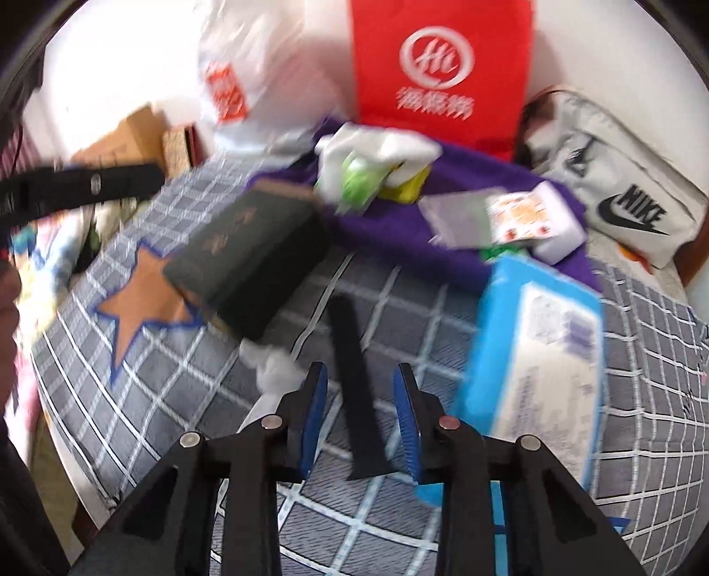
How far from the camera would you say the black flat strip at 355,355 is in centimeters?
18.9 cm
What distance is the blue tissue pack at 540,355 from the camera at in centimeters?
12.1 cm
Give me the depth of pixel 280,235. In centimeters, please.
17.9 cm
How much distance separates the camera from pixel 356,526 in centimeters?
12.1 cm
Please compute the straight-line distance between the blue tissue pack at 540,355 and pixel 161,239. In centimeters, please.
39.9 cm
